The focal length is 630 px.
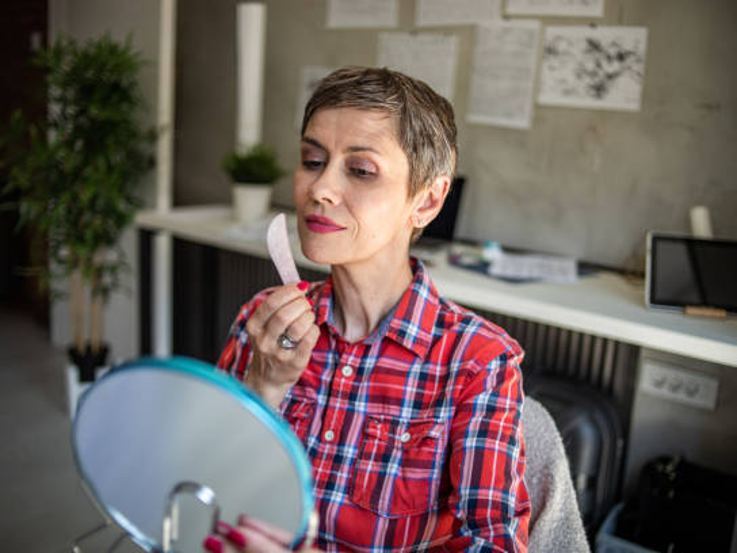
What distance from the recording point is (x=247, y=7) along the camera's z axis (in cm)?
263

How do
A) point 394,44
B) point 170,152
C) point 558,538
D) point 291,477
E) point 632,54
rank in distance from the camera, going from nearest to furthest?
point 291,477, point 558,538, point 632,54, point 394,44, point 170,152

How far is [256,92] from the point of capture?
275cm

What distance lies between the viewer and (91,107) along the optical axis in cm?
255

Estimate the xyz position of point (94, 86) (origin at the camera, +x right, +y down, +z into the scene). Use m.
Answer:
(-1.14, -0.79, 2.65)

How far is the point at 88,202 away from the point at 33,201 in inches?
9.8

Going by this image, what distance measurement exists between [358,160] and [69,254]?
7.49 feet

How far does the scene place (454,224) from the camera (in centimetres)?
233

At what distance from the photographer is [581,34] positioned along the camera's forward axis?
208 cm

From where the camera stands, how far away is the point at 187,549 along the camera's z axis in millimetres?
547

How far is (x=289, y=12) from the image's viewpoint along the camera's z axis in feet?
9.40

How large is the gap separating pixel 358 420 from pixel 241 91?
2086mm

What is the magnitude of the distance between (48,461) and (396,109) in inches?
88.3

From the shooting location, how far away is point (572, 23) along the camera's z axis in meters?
2.10

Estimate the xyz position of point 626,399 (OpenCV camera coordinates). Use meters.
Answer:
(0.86, 0.41, 2.09)

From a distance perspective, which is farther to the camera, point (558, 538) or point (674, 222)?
point (674, 222)

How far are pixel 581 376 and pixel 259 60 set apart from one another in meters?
1.83

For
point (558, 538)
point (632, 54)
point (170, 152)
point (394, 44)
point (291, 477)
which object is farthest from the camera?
point (170, 152)

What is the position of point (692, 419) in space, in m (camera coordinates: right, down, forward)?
(1.03, 0.45, 1.98)

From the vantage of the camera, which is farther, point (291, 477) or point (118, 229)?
point (118, 229)

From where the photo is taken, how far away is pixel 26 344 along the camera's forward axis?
12.5ft

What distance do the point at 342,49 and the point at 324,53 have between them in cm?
10

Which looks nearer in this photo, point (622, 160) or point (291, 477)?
point (291, 477)
